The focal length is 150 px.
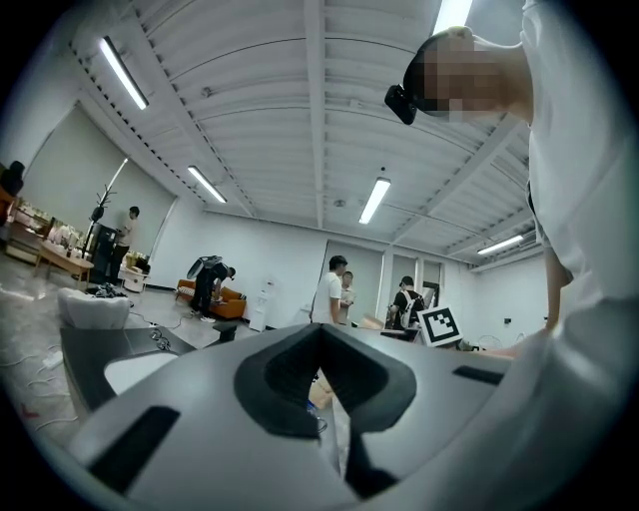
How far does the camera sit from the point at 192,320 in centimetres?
209.4

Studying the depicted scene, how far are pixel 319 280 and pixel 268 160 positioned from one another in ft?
8.951

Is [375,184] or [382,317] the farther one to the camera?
[382,317]

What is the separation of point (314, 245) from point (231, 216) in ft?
8.491

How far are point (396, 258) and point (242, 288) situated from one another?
4.138m

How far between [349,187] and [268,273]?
8.768ft

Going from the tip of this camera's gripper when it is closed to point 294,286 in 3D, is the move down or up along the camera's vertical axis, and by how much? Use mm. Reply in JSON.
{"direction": "down", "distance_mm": 743}

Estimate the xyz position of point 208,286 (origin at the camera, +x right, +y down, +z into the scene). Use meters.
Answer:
(-2.150, 0.643, 2.473)

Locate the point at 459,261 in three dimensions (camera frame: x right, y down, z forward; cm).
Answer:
(444.6, 27.0, 379.7)

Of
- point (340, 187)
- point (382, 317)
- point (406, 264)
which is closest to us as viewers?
point (340, 187)

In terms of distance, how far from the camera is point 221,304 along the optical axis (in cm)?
270.3

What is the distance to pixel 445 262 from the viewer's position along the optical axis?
12.387ft

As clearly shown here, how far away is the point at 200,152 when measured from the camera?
5.681ft

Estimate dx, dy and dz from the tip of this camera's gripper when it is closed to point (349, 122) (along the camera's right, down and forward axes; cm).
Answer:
(31.8, -150.3, 122.5)

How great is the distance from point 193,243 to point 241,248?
1661mm

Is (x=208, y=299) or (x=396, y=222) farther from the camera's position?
(x=396, y=222)

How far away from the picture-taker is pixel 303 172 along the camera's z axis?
7.460ft

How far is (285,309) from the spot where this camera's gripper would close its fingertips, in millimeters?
3573

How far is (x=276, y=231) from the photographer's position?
3.892 meters

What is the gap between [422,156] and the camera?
1475 mm

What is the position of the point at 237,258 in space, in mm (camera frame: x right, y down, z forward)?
(-2160, 142, 3630)

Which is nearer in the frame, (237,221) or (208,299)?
(208,299)

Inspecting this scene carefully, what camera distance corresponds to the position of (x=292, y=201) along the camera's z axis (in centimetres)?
317.2

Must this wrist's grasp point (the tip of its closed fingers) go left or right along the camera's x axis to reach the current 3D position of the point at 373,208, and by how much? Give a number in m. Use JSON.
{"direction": "right", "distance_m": 0.832}

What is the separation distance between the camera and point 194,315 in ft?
7.694

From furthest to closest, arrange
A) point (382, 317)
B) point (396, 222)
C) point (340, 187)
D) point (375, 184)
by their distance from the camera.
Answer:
point (382, 317)
point (396, 222)
point (340, 187)
point (375, 184)

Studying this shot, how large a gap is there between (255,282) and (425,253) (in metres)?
4.729
